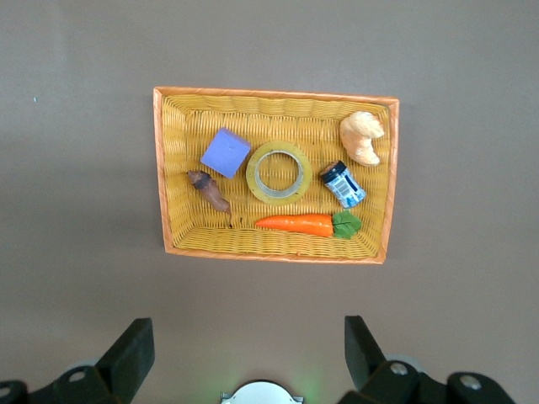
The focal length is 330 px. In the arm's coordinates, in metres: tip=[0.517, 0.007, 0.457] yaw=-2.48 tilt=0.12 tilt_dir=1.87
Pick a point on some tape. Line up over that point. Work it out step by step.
Tape: pixel (274, 197)
Spot straight below the gripper: (273, 181)
Gap right in the picture: about 0.002 m
Gap up in the picture: about -0.028 m
Picture right, in the arm's axes = (cos(yaw), sin(yaw)) = (cos(-2.48), sin(-2.48)) = (-0.789, -0.614)
Picture up, in the arm's axes = (-sin(yaw), cos(yaw)) = (0.614, -0.789)
Move = gap right * picture right + gap up * picture up = 0.002 * (-0.789, -0.614) + (-0.028) * (0.614, -0.789) = (-0.019, 0.021) m
Target = tip + move = (0.517, 0.007) + (-0.019, 0.021) = (0.498, 0.028) m
Length of the move = sqrt((-0.019)^2 + 0.021^2) = 0.028 m
Lined up before moving (within 0.02 m)? 0.028 >= 0.02, so no
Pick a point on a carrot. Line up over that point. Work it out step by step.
Carrot: pixel (315, 223)
Spot straight below the gripper: (273, 181)
Gap right in the picture: about 0.077 m
Gap up in the picture: about -0.075 m
Picture right, in the arm's axes = (cos(yaw), sin(yaw)) = (cos(-2.48), sin(-2.48)) = (-0.789, -0.614)
Picture up, in the arm's axes = (-sin(yaw), cos(yaw)) = (0.614, -0.789)
Move = gap right * picture right + gap up * picture up = 0.077 * (-0.789, -0.614) + (-0.075) * (0.614, -0.789) = (-0.107, 0.012) m
Target = tip + move = (0.517, 0.007) + (-0.107, 0.012) = (0.410, 0.019) m
Length of the move = sqrt((-0.107)^2 + 0.012^2) = 0.108 m
Lined up before moving (within 0.02 m)? 0.108 >= 0.02, so no
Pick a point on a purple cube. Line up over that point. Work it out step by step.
Purple cube: pixel (227, 151)
Spot straight below the gripper: (273, 181)
Gap right in the picture: about -0.073 m
Gap up in the picture: about 0.058 m
Picture right, in the arm's axes = (cos(yaw), sin(yaw)) = (cos(-2.48), sin(-2.48)) = (-0.789, -0.614)
Picture up, in the arm's axes = (-sin(yaw), cos(yaw)) = (0.614, -0.789)
Move = gap right * picture right + gap up * picture up = -0.073 * (-0.789, -0.614) + 0.058 * (0.614, -0.789) = (0.093, -0.001) m
Target = tip + move = (0.517, 0.007) + (0.093, -0.001) = (0.610, 0.006) m
Length of the move = sqrt(0.093^2 + (-0.001)^2) = 0.093 m
Lined up before moving (within 0.02 m)? 0.093 >= 0.02, so no
